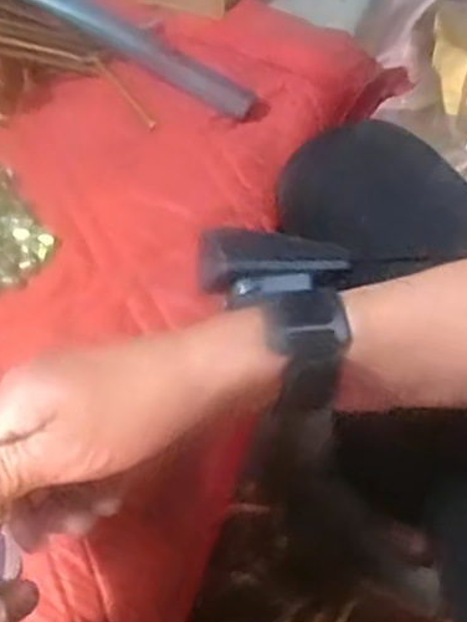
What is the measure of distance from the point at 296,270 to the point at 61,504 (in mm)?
150

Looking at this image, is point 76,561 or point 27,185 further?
point 27,185

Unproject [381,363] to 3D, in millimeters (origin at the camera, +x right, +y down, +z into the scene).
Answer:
(63, 21, 350)

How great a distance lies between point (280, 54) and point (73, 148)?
189 millimetres

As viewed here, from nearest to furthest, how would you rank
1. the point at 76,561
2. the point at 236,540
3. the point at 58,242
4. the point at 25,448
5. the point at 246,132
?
the point at 25,448 < the point at 76,561 < the point at 58,242 < the point at 246,132 < the point at 236,540

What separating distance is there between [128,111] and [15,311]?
0.689 feet

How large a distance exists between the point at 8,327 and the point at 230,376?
19.4 centimetres

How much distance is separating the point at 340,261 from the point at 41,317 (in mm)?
189

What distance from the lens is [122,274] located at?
1.660 ft

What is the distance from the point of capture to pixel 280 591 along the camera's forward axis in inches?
31.95

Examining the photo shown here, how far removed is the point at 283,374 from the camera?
340mm

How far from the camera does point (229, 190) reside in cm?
55.1

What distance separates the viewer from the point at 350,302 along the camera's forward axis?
35.5cm

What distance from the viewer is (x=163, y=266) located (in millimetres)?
511

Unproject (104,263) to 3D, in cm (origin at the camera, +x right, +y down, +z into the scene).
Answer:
(-8.4, -3.1, 51.0)

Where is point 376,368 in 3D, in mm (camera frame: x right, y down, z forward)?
(61, 24, 351)

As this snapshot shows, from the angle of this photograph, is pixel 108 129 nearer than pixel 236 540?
Yes

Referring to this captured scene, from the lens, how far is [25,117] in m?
0.60

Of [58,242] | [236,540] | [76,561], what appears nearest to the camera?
[76,561]

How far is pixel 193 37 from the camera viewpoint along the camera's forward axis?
664 mm

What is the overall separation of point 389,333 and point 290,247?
69mm

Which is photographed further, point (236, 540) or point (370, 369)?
point (236, 540)

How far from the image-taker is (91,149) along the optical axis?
0.58 metres
